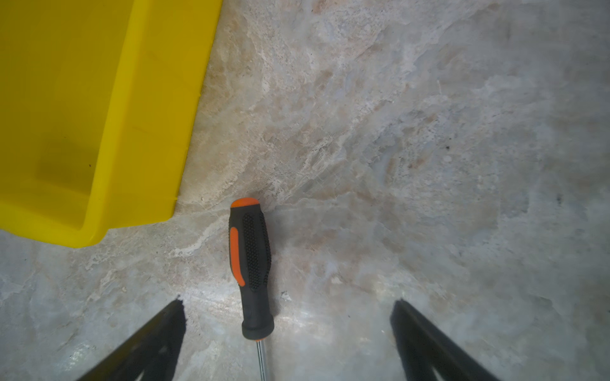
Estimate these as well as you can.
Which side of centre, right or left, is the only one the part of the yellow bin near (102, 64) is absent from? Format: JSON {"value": "right"}
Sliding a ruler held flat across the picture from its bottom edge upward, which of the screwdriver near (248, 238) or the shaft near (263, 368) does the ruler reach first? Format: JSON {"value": "the shaft"}
